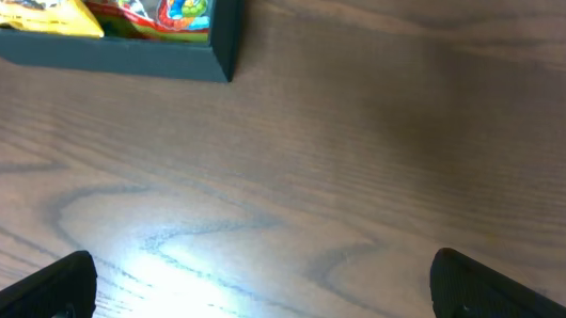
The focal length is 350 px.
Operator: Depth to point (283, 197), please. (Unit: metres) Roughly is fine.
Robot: 0.29 metres, roughly.
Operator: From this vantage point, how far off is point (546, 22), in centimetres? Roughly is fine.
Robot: 31 centimetres from the camera.
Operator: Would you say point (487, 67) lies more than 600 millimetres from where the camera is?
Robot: No.
